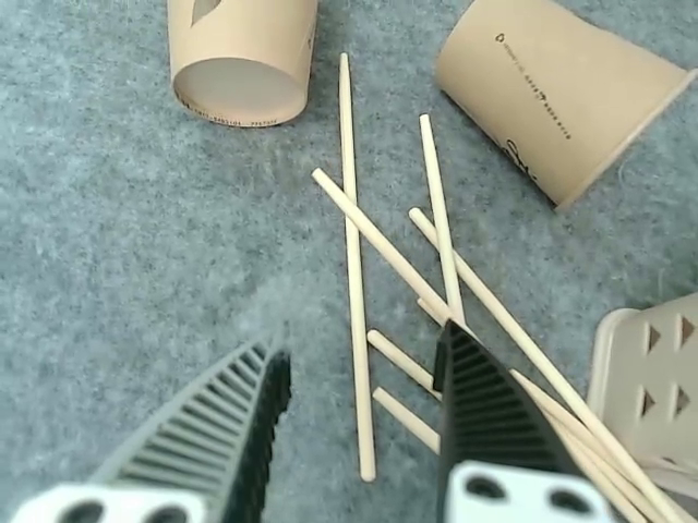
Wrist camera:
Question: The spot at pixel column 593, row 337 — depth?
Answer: 0.209 meters

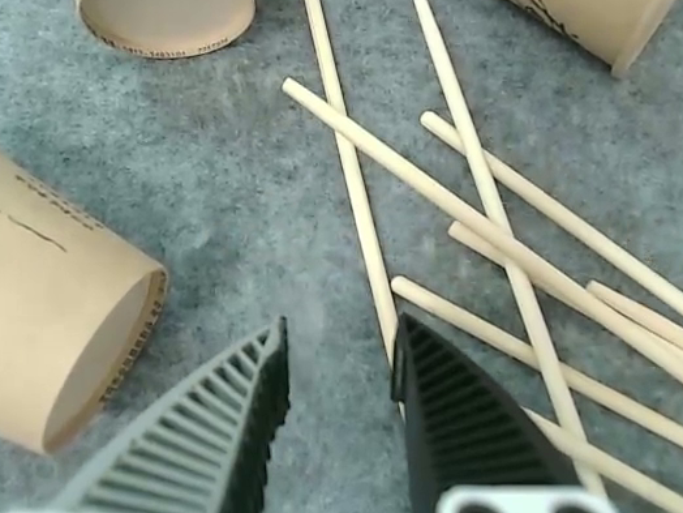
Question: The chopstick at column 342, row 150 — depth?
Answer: 0.192 meters

